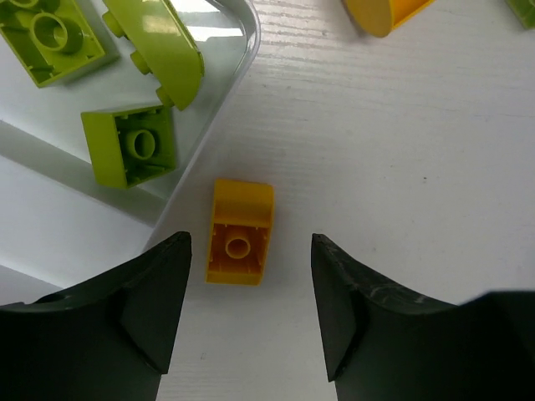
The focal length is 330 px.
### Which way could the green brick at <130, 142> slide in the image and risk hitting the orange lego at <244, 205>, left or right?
right

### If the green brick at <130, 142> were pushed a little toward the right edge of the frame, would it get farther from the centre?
no

